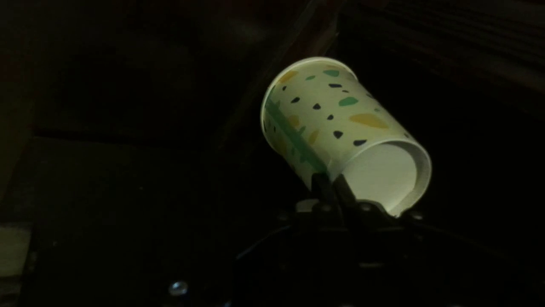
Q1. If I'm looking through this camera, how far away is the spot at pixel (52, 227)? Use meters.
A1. Depth: 0.162 meters.

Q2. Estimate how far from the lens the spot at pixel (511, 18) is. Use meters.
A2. The depth is 0.150 meters.

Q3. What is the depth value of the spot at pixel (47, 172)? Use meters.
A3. 0.197 meters.

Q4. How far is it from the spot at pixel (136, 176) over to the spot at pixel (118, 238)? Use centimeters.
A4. Just about 6.3 centimeters.

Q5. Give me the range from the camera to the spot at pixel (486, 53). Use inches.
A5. I'd estimate 6.1 inches.

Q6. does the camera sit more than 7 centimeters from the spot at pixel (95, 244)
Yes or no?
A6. Yes.

